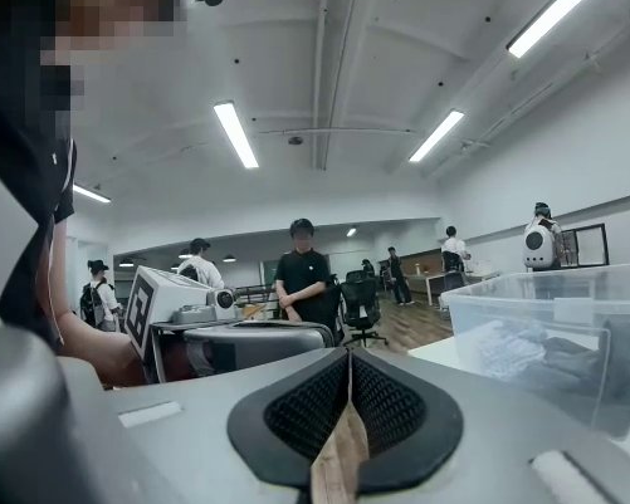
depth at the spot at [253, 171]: 3842 millimetres.
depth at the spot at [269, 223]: 3797 millimetres.
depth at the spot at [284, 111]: 2539 millimetres.
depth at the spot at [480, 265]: 2653 millimetres.
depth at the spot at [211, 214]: 3753 millimetres.
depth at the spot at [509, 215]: 2195 millimetres.
